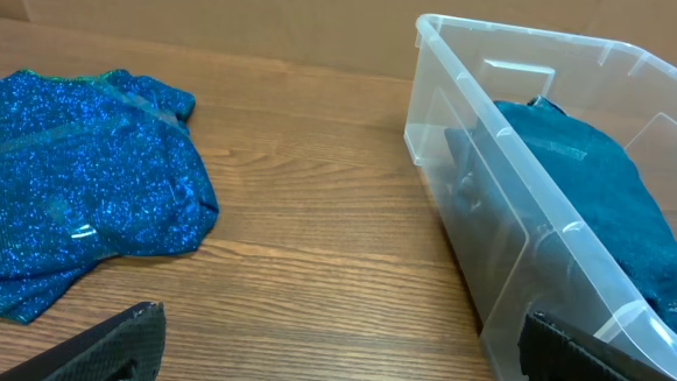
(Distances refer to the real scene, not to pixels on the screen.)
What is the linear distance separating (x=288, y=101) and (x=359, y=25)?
174 mm

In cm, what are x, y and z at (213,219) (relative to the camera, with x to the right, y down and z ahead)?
(-10.0, 2.3, 30.6)

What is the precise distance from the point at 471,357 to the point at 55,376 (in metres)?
0.255

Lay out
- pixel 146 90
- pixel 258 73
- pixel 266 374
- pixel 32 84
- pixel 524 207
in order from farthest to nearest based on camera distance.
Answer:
pixel 258 73
pixel 146 90
pixel 32 84
pixel 266 374
pixel 524 207

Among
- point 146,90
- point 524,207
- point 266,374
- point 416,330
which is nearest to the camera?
point 524,207

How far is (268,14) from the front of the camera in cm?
55.0

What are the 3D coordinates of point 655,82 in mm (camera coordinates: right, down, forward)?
(341, -116, 395)

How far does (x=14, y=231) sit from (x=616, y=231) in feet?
1.354

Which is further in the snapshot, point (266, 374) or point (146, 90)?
point (146, 90)

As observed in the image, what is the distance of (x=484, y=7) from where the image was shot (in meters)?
0.539

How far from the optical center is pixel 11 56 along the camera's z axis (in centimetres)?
48.1

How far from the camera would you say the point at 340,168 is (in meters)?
0.399

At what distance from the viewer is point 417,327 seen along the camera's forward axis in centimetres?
27.0

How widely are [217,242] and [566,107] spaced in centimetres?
44.1

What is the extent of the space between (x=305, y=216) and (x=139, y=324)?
0.255 m

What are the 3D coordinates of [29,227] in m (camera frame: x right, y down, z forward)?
(-0.198, 0.024, 0.244)

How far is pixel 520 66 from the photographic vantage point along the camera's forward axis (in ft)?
1.410

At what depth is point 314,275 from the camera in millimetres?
291

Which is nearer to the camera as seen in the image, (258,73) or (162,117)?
(162,117)

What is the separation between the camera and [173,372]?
0.225 metres

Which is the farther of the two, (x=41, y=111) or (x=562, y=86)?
(x=562, y=86)

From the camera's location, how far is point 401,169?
412mm

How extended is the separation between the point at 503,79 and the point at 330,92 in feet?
0.734
